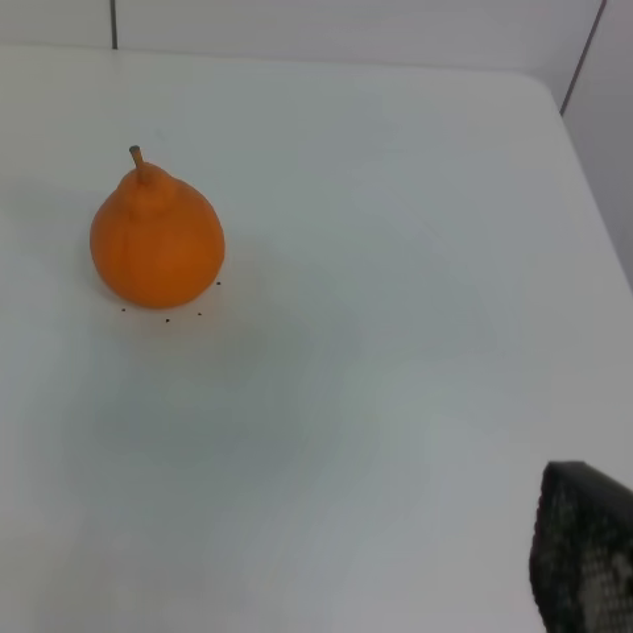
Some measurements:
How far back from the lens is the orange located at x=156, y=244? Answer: 462 mm from the camera.
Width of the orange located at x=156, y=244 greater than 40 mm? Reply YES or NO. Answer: YES
